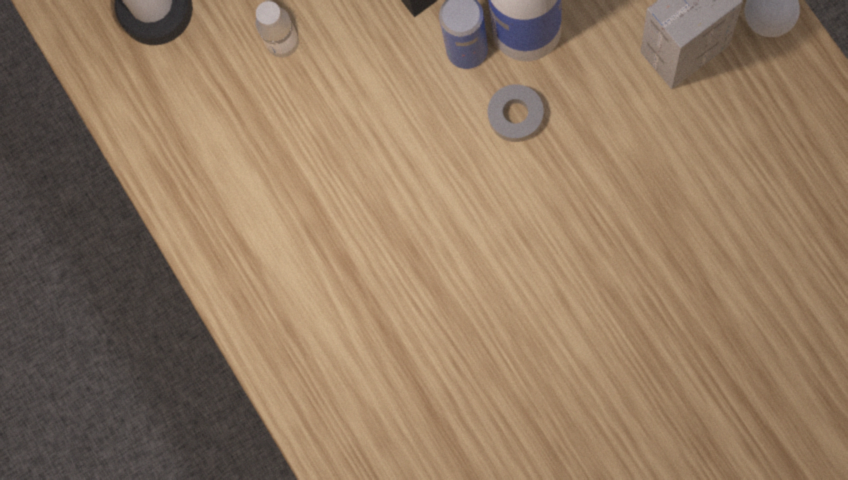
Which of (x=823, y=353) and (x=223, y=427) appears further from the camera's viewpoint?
(x=223, y=427)

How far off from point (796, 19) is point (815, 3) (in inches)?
30.88

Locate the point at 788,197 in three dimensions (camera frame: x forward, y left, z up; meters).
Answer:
(1.990, -0.448, 0.052)

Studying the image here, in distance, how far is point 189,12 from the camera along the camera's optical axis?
6.843 feet

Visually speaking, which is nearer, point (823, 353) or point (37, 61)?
point (823, 353)

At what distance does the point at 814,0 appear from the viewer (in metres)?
2.741

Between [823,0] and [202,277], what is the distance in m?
1.272

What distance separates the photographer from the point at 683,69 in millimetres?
1978

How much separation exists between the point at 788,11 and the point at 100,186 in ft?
4.241

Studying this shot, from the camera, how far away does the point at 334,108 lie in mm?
2061

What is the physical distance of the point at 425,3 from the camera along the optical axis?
81.11 inches

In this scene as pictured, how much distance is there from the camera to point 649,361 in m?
1.961

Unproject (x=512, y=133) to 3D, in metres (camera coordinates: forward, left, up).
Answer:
(2.016, -0.110, 0.133)

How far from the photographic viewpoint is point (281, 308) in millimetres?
2012

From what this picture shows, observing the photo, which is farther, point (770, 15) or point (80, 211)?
point (80, 211)

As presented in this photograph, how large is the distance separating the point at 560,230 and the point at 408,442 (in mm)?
321

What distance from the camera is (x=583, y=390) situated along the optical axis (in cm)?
196.0
